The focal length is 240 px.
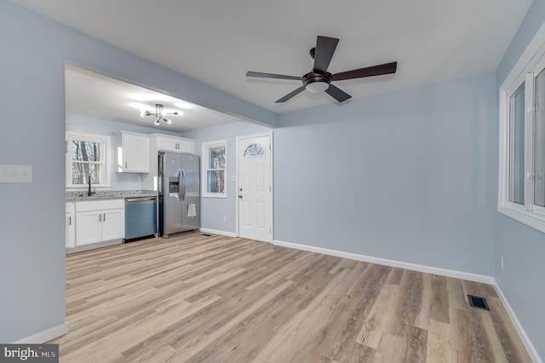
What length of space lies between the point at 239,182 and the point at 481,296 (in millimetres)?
4127

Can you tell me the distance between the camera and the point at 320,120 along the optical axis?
4.08m

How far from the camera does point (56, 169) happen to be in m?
1.89

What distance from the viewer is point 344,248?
12.6ft

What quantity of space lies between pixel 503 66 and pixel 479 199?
1.48 m

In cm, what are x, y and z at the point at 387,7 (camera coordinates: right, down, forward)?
(87, -132, 179)

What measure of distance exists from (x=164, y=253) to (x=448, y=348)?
387 cm

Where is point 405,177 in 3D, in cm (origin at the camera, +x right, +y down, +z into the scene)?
(189, -5, 334)

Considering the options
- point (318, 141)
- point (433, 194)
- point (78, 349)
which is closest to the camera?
point (78, 349)

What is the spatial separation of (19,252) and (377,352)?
8.84 ft

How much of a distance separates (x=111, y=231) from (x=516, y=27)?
240 inches

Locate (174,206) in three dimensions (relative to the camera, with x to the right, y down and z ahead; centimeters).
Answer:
(-221, 57, 532)

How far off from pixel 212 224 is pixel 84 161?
288cm

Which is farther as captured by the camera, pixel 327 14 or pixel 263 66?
pixel 263 66

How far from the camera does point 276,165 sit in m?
4.62

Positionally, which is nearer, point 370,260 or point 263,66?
point 263,66

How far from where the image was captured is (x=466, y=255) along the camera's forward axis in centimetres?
295

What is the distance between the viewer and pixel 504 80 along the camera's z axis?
2.43 metres

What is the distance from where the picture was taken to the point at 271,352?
1.71m

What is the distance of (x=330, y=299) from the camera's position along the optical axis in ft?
8.11

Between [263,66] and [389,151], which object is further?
[389,151]

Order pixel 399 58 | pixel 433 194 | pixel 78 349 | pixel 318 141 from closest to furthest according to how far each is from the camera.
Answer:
pixel 78 349 < pixel 399 58 < pixel 433 194 < pixel 318 141

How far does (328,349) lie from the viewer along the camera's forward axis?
5.71ft
